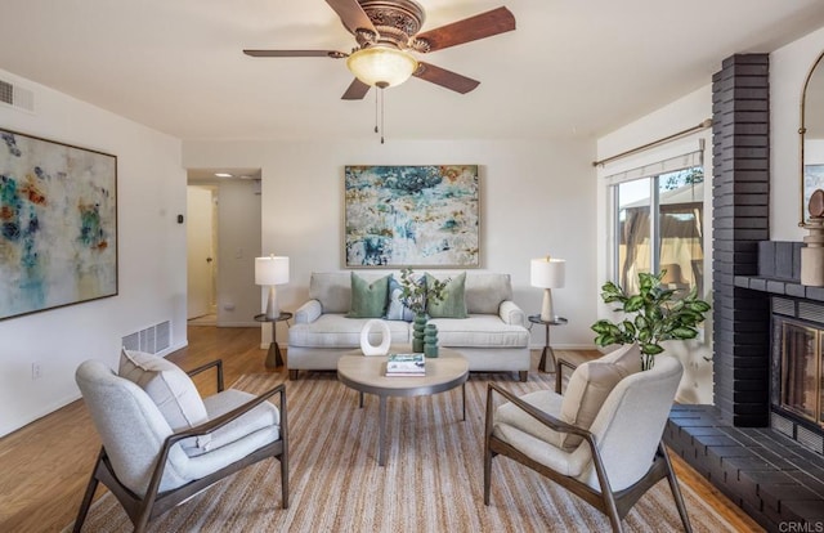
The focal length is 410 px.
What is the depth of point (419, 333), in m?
3.111
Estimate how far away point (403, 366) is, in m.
2.631
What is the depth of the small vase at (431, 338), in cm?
300.6
